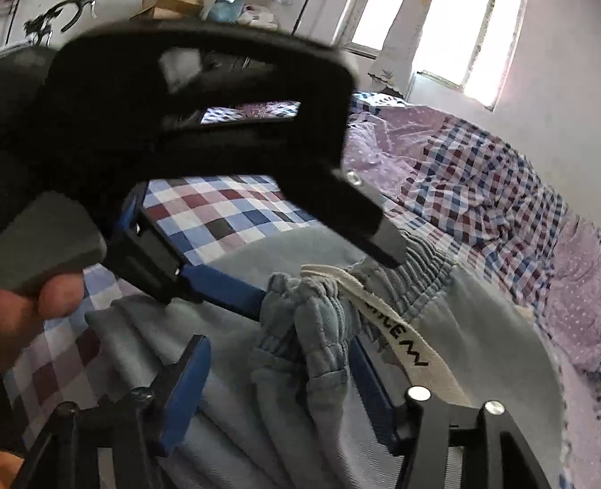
So is the bed at <241, 221> further from the camera than 70cm, would you say? Nope.
So is pixel <281, 454> further from the camera than 20cm, would you say? Nope.
So is pixel <268, 228> further from the camera than 10cm, would you say? Yep.
